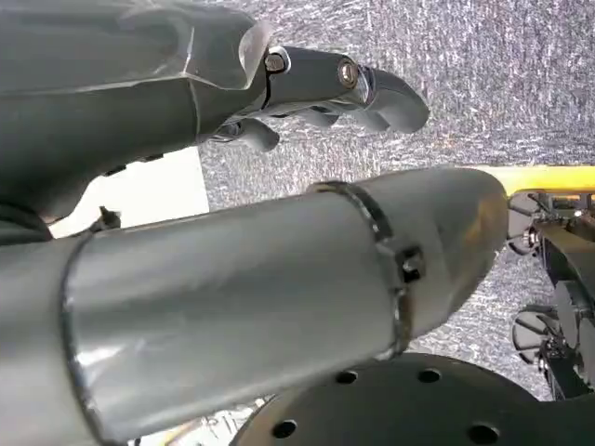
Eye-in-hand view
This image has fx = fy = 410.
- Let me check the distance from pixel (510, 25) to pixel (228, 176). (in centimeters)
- Roughly 65.7cm in a straight line.
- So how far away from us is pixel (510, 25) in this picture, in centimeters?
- Roughly 48.2cm from the viewpoint.
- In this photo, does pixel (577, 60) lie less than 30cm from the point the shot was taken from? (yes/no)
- no
